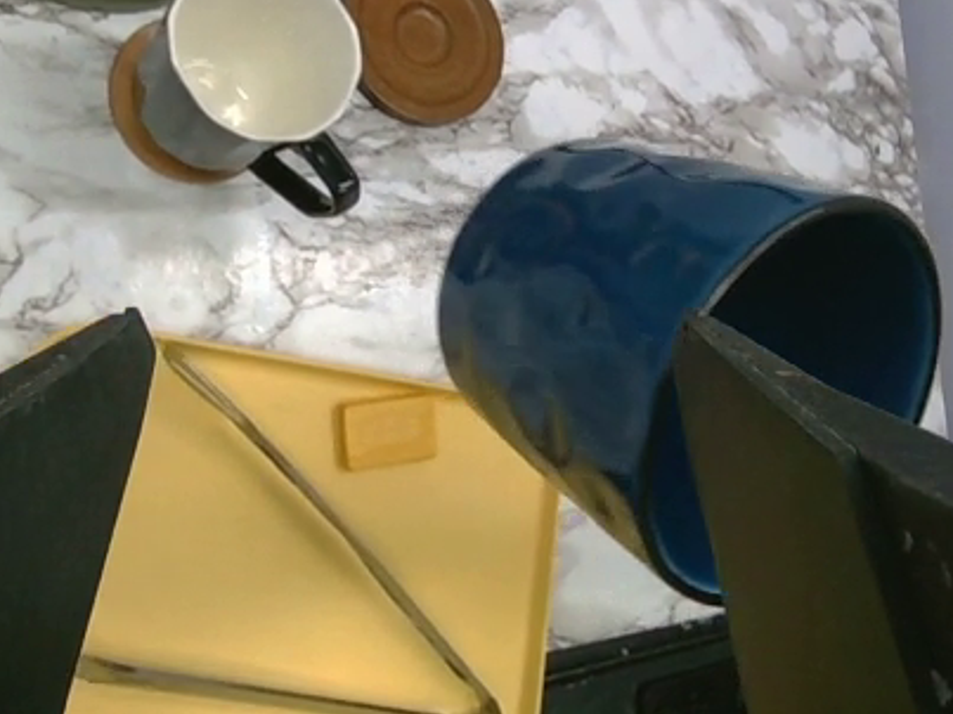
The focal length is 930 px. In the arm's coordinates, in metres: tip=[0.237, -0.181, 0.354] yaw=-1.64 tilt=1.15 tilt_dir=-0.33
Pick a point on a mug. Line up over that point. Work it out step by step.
Mug: at (578, 270)
Going straight down, the gripper lands at: (68, 391)
Gap right in the picture ≈ 0.048 m
Gap up in the picture ≈ 0.017 m
Picture right, in the arm's axes = (cos(yaw), sin(yaw)) = (cos(-1.64), sin(-1.64)) = (-0.069, -0.998)
Picture up, in the arm's axes = (-sin(yaw), cos(yaw)) = (0.998, -0.069)
Move = gap right * picture right + gap up * picture up = 0.048 * (-0.069, -0.998) + 0.017 * (0.998, -0.069) = (0.014, -0.049) m
Target = tip + move = (0.237, -0.181) + (0.014, -0.049) = (0.251, -0.230) m
Length of the move = sqrt(0.014^2 + (-0.049)^2) = 0.051 m
Already lined up (within 0.02 m)? 0.051 >= 0.02, so no
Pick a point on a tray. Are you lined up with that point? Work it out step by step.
Tray: at (225, 578)
Going straight down, the gripper lands at: (68, 391)
Gap right in the picture ≈ 0.079 m
Gap up in the picture ≈ -0.090 m
Picture right, in the arm's axes = (cos(yaw), sin(yaw)) = (cos(-1.64), sin(-1.64)) = (-0.069, -0.998)
Picture up, in the arm's axes = (-sin(yaw), cos(yaw)) = (0.998, -0.069)
Move = gap right * picture right + gap up * picture up = 0.079 * (-0.069, -0.998) + (-0.090) * (0.998, -0.069) = (-0.095, -0.073) m
Target = tip + move = (0.237, -0.181) + (-0.095, -0.073) = (0.142, -0.254) m
Length of the move = sqrt((-0.095)^2 + (-0.073)^2) = 0.120 m
Lined up (within 0.02 m)? 0.120 >= 0.02, so no
